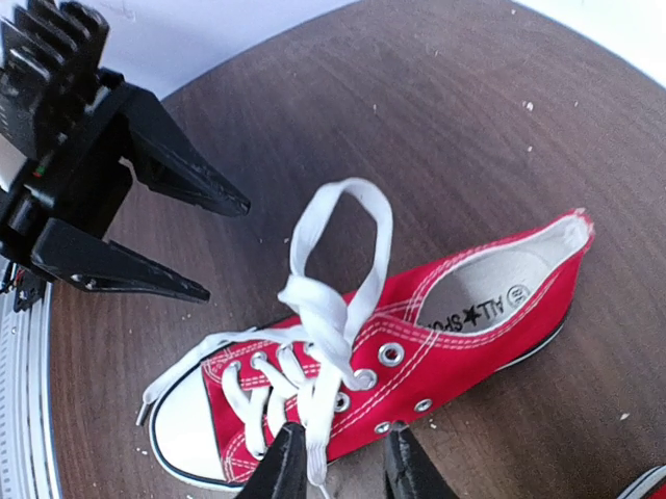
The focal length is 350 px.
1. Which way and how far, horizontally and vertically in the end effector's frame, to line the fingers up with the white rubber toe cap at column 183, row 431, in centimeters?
Left by 8 centimeters, down by 6 centimeters
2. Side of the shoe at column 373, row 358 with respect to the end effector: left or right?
Right
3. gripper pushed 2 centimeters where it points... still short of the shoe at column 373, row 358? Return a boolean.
True
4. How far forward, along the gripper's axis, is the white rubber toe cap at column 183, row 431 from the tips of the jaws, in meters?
0.04 meters
